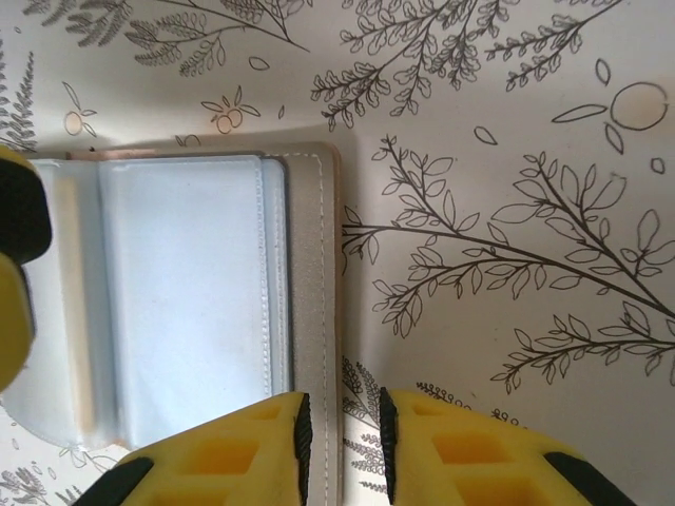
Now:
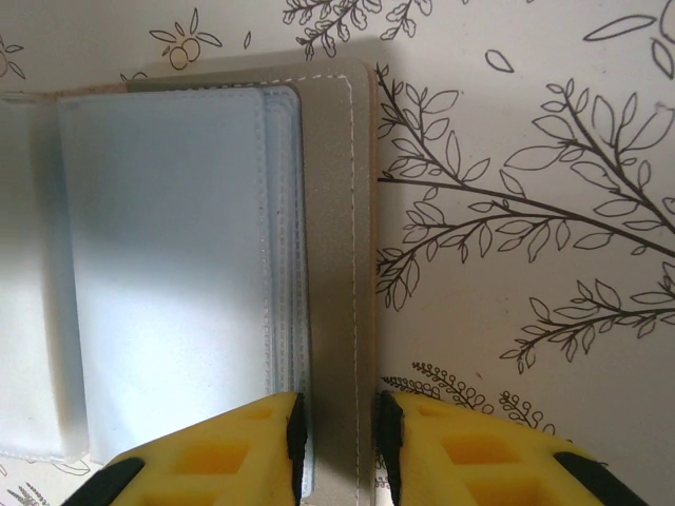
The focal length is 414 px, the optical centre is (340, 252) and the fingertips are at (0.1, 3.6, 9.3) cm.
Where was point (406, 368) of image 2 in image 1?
[410, 386]
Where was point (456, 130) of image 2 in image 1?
[451, 189]
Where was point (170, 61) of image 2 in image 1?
[217, 126]
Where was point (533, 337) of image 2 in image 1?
[518, 363]
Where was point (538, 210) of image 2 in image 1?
[519, 256]
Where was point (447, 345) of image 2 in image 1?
[446, 368]
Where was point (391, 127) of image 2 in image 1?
[398, 185]
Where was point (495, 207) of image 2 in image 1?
[484, 252]
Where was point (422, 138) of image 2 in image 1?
[424, 195]
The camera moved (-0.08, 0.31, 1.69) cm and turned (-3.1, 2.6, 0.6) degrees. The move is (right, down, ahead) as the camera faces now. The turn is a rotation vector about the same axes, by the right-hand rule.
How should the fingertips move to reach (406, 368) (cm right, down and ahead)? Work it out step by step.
Same point in image 1: (410, 386)
Lens distortion: small
Corrected for the turn = (410, 386) rotated by (3.1, -2.6, -0.6) degrees = (391, 360)
Parallax in x = 391 - 406 = -15 px
Pixels from centre = 391 - 340 = 51 px
Depth = (focal length * move right - pixels from centre * move ahead) / parallax = (414 * (-0.08) - 51 * 1.69) / (-15) = (-33.12 - 86.19) / (-15) = -119.31 / (-15) = 8.0 cm
Right of the camera = (x - centre x) * depth / focal length = (406 - 340) * 8.0 / 414 = 1.3 cm
Down from the camera = (y - centre y) * depth / focal length = (368 - 252) * 8.0 / 414 = 2.2 cm
Offset = (right, down, depth) - fingertips = (1.3, 2.2, 8.0) - (0.1, 3.6, 9.3) = (1.2, -1.4, -1.3) cm
Would closing now pinch that exact spot? maybe
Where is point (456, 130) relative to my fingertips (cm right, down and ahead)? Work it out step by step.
Same point in image 1: (451, 189)
Lens distortion: small
Corrected for the turn = (451, 189) rotated by (3.1, -2.6, -0.6) degrees = (431, 166)
Parallax in y = 166 - 130 = 36 px
Pixels from centre = 166 - 252 = -86 px
Depth = (focal length * move down - pixels from centre * move ahead) / parallax = (414 * 0.31 - (-86) * 1.69) / 36 = (128.34 - (-145.34)) / 36 = 273.68 / 36 = 7.6 cm
Right of the camera = (x - centre x) * depth / focal length = (456 - 340) * 7.6 / 414 = 2.1 cm
Down from the camera = (y - centre y) * depth / focal length = (130 - 252) * 7.6 / 414 = -2.2 cm
Offset = (right, down, depth) - fingertips = (2.1, -2.2, 7.6) - (0.1, 3.6, 9.3) = (2.0, -5.8, -1.7) cm
Would closing now pinch that exact spot? no
